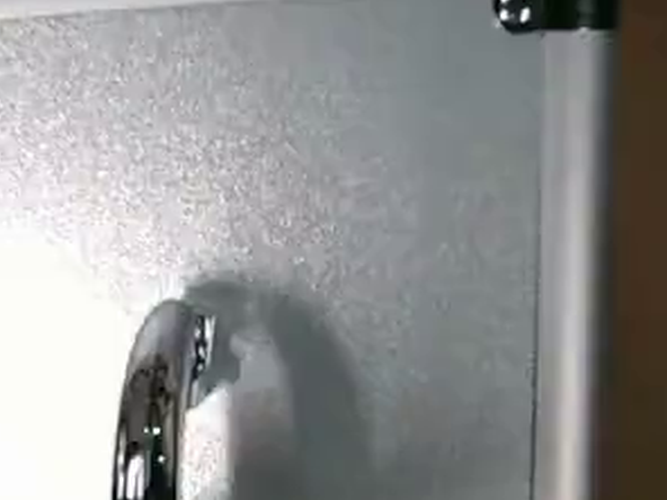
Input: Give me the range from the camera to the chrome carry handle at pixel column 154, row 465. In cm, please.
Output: 12.4 cm
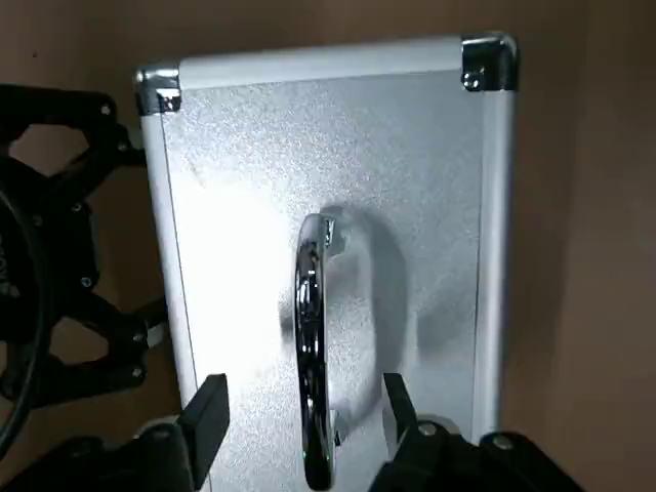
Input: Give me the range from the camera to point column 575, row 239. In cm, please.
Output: 30.4 cm
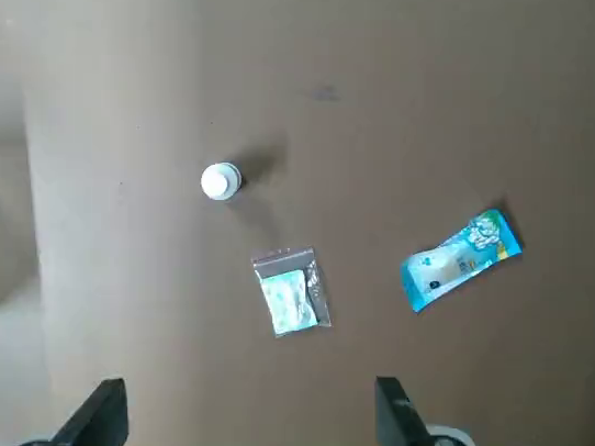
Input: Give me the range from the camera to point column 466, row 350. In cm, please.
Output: 64.8 cm
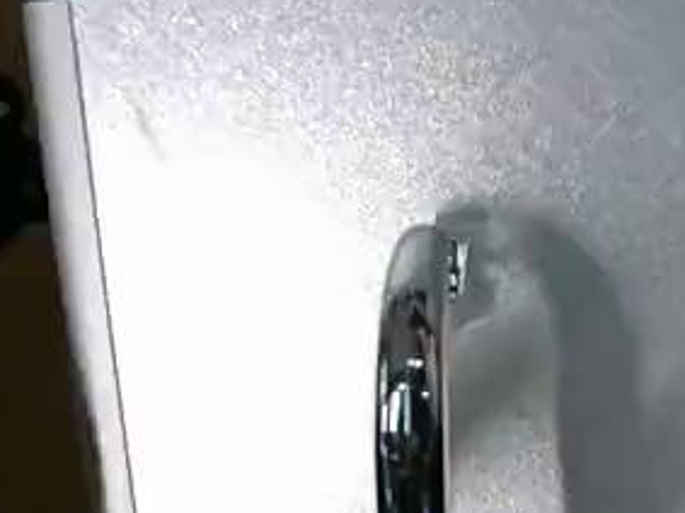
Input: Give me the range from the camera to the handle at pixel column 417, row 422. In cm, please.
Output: 13.4 cm
